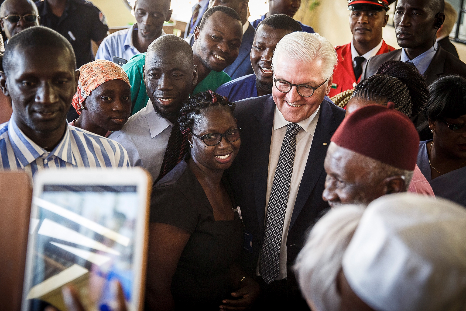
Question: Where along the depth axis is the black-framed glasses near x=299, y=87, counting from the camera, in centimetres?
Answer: 157 centimetres, roughly.

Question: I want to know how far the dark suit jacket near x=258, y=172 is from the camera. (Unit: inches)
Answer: Roughly 62 inches.

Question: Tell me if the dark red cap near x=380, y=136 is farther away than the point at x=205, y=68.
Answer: no

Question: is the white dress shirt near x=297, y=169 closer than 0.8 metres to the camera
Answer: no

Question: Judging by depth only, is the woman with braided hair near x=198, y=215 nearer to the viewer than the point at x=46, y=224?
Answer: no

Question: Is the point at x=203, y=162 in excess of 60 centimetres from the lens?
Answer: yes

